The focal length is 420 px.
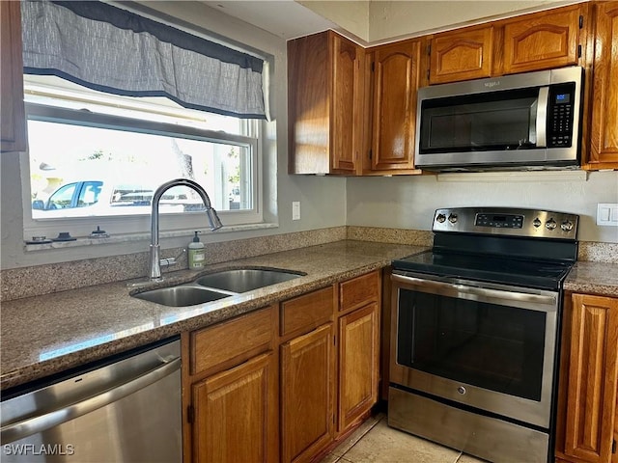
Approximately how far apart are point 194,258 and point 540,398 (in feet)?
5.35

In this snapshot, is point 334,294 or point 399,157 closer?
point 334,294

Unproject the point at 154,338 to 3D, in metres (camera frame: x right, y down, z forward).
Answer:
(-0.41, 0.28, 1.11)

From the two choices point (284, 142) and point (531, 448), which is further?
point (284, 142)

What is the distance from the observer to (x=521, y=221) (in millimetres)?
2295

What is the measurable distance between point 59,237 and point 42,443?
0.84m

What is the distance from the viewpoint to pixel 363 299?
6.86ft

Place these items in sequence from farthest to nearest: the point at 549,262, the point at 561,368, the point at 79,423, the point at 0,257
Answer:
the point at 549,262 → the point at 561,368 → the point at 0,257 → the point at 79,423

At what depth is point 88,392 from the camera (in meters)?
0.98

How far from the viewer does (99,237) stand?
5.34ft

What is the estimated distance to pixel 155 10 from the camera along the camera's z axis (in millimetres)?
1784

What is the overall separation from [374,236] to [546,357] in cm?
136

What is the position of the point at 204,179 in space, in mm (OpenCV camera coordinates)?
(-541, -267, 2172)

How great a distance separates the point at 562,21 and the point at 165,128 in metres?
1.92

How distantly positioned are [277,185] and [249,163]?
0.67 ft

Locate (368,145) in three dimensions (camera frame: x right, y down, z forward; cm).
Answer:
(37, -54, 261)

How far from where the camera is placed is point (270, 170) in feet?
7.95

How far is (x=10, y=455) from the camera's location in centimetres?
86

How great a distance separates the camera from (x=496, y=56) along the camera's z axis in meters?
2.15

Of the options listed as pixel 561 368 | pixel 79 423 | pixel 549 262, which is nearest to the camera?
pixel 79 423

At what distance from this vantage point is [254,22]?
2154 millimetres

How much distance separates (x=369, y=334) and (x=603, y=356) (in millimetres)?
993

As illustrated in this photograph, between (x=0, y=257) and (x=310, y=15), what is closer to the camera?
(x=0, y=257)
